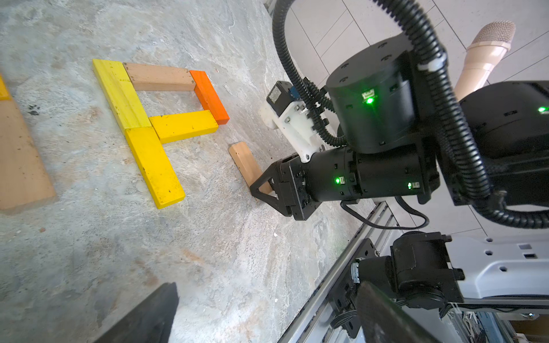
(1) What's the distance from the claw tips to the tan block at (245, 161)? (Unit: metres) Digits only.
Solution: 0.220
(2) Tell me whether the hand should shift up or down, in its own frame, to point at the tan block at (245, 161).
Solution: down
